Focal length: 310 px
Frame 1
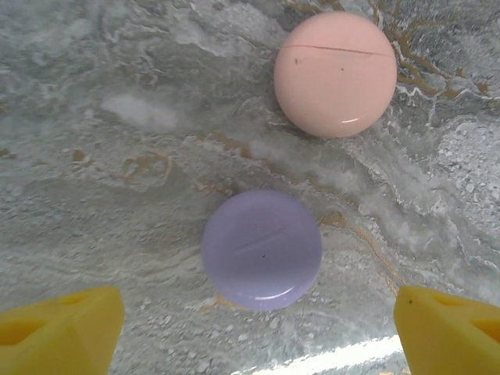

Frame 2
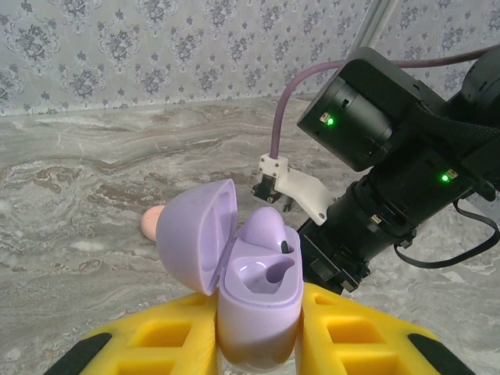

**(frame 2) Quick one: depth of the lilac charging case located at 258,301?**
67 mm

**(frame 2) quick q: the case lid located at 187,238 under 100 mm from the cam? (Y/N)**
Y

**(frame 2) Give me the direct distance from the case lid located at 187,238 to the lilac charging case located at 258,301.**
21 mm

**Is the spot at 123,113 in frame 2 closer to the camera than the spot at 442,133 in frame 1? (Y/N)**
N

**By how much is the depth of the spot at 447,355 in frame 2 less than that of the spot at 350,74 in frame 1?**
61 mm

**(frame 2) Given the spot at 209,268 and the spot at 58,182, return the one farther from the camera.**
The spot at 58,182

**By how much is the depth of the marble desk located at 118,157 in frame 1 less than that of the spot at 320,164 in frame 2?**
442 mm

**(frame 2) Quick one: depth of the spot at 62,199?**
373 mm

